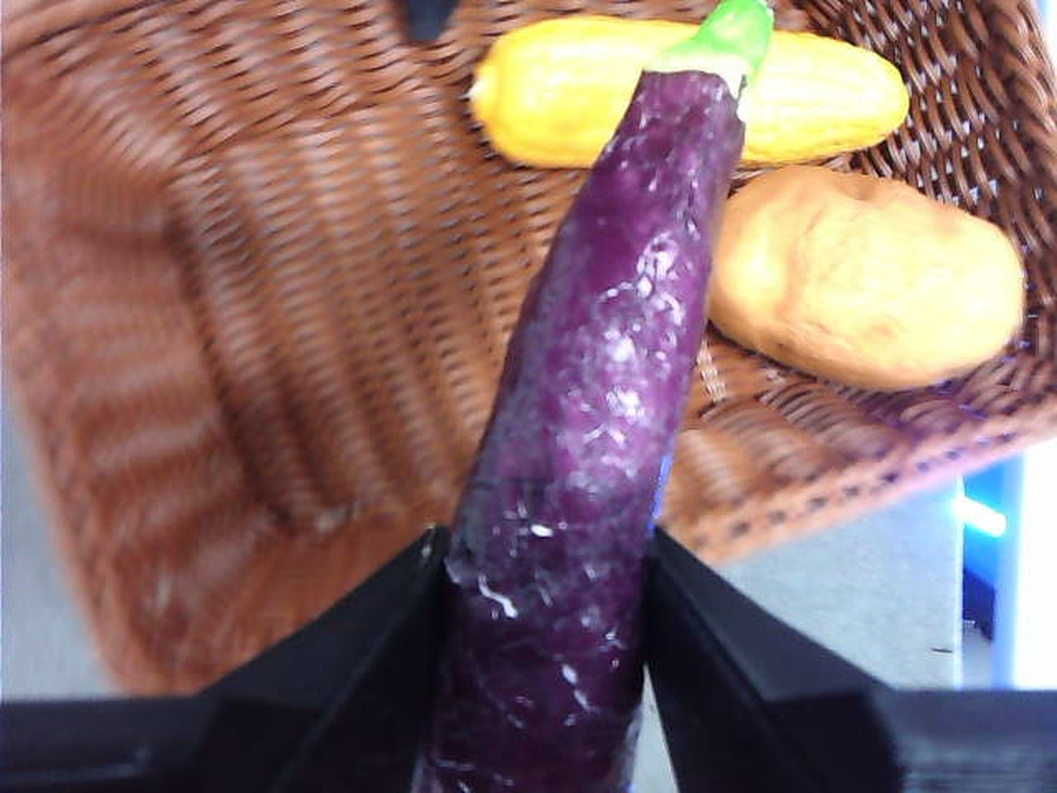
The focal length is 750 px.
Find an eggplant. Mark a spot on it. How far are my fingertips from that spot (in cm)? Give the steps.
Where the fingertips would meet: at (540, 549), depth ≈ 13.3 cm
Eggplant: at (540, 660), depth ≈ 10.2 cm
Ahead = object depth - fingertip depth = 10.2 - 13.3 = -3.1 cm
Right of the fingertips ≈ 0.0 cm
Down from the fingertips ≈ 0.9 cm
Straight-line distance = √(ahead² + right² + down²) = √((-3.1)² + 0.0² + 0.9²) = 3.2 cm
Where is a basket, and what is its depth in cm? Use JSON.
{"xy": [276, 248], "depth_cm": 25.7}
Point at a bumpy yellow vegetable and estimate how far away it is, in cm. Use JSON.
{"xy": [552, 90], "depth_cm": 22.9}
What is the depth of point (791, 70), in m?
0.24
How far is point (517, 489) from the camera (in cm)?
10.4
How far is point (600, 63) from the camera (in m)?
0.23
